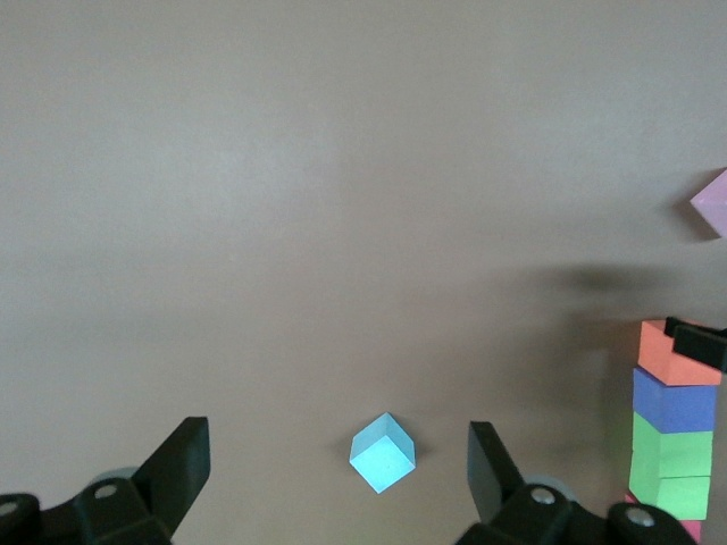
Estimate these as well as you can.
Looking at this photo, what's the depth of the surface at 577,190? about 532 millimetres
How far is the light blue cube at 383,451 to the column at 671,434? about 349 millimetres
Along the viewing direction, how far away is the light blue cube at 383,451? about 548 millimetres
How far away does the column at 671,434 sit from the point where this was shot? about 526 millimetres
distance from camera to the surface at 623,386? about 578 millimetres
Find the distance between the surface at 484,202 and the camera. about 540 millimetres
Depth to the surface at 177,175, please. about 553 millimetres
